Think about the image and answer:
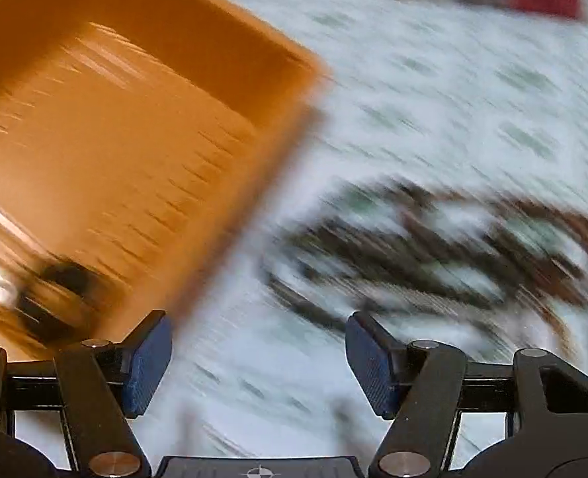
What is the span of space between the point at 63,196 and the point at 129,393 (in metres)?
0.21

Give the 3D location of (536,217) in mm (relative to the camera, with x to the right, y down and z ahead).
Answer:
(139, -10, 260)

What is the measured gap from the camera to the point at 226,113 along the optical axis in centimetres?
34.5

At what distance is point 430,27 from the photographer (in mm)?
438

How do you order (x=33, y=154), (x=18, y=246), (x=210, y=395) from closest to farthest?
(x=210, y=395), (x=18, y=246), (x=33, y=154)

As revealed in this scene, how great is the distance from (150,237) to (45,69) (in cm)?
14.8

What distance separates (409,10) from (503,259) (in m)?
0.34

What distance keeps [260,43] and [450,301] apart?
0.680ft

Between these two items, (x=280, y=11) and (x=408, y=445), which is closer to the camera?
(x=408, y=445)

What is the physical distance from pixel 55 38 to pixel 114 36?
4.7 centimetres

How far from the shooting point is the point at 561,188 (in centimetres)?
27.4

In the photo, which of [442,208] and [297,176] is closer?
[442,208]

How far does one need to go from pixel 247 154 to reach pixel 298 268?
6.6 cm

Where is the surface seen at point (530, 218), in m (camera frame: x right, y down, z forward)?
(0.135, -0.010, 0.260)

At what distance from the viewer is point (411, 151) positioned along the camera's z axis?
310 mm

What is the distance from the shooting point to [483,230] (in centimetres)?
25.9

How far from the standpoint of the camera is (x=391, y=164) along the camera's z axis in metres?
0.30

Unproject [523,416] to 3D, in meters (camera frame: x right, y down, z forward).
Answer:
(0.036, 0.028, 0.068)

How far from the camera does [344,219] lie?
0.28 m

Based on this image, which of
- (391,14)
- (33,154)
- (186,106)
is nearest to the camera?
(33,154)

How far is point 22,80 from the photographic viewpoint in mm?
285

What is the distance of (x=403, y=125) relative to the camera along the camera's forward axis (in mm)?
330

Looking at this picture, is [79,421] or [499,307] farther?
[499,307]
